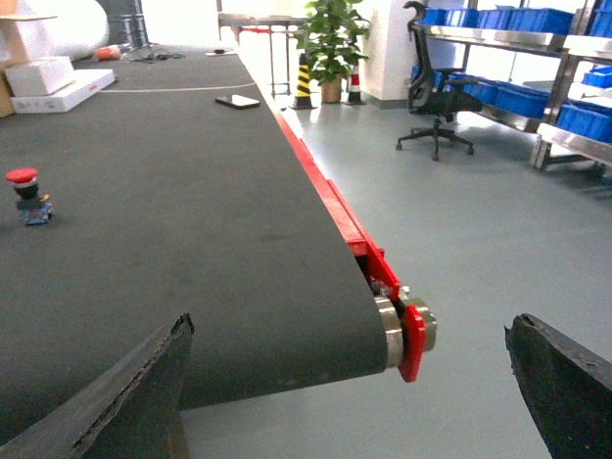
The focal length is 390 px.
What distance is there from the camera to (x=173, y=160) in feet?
2.772

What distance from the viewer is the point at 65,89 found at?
126.4 cm

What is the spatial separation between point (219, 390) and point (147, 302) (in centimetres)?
13.1

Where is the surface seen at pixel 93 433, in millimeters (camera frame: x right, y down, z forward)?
(-34, 33, 63)

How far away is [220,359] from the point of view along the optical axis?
1.278 feet

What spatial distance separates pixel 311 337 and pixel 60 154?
77.7 centimetres

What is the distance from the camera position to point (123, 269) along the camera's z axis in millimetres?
494

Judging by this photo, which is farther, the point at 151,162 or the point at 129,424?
the point at 151,162

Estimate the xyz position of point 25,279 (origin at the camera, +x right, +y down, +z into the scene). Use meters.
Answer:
(-0.339, 0.061, 0.477)

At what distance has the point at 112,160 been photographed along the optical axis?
2.768ft

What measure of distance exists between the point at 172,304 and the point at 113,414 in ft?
1.286

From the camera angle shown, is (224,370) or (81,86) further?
(81,86)

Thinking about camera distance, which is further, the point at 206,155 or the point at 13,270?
the point at 206,155

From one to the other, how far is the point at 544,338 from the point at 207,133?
1.014 m

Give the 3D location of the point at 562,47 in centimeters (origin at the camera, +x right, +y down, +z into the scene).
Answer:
(165.8, -118.0, 252.2)

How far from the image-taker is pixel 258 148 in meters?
0.916

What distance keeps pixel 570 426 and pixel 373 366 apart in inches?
14.57

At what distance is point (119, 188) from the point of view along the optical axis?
71.7cm

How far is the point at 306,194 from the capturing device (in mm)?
698

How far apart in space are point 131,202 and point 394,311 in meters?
0.474

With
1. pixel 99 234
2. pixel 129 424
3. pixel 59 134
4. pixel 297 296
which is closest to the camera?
pixel 129 424

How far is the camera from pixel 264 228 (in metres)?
0.589

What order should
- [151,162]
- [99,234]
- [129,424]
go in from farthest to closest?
[151,162] → [99,234] → [129,424]
